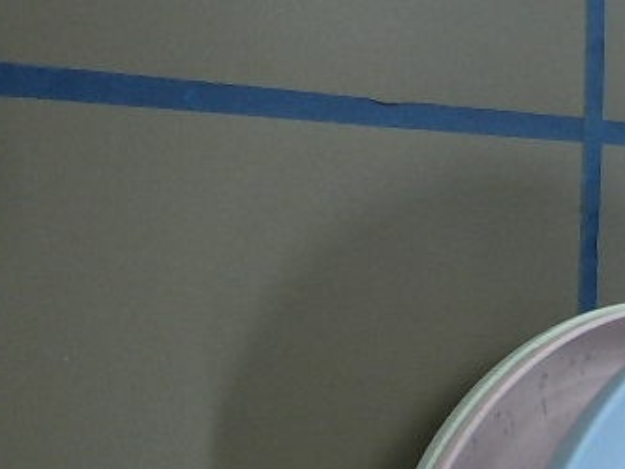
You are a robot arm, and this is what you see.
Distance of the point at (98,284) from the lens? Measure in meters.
Approximately 0.283 meters.
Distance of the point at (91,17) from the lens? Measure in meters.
Approximately 0.280 meters.
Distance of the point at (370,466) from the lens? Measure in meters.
Approximately 0.317 meters.
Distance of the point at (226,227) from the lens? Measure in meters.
Approximately 0.297 meters.
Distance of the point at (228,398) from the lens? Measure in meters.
Approximately 0.298 meters.
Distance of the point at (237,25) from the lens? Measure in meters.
Approximately 0.297 meters.
